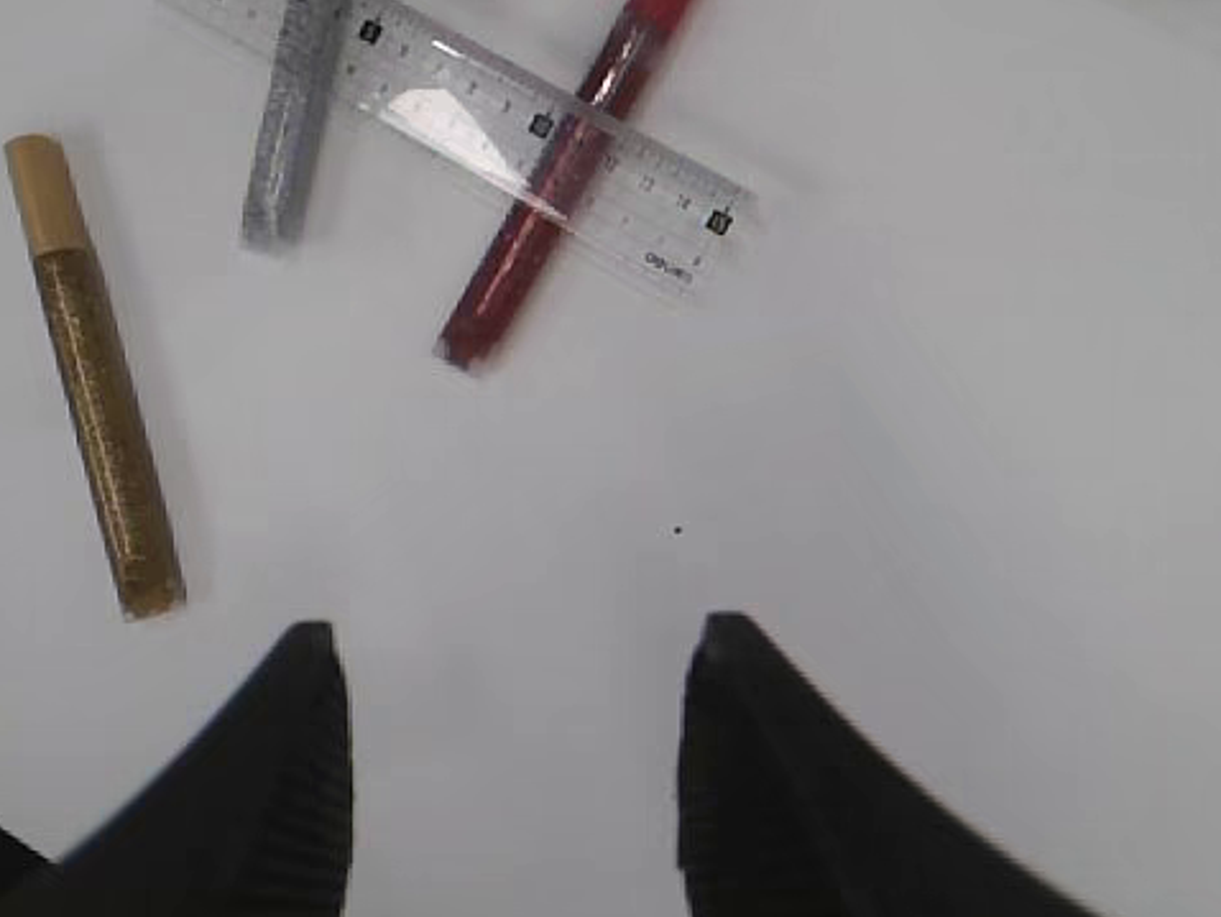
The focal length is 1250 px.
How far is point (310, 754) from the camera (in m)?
0.099
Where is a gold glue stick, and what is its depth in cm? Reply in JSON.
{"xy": [90, 356], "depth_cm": 32.6}
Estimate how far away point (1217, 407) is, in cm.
29.6
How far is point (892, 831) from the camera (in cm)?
8.1
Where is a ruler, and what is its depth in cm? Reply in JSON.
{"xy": [657, 215], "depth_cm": 30.4}
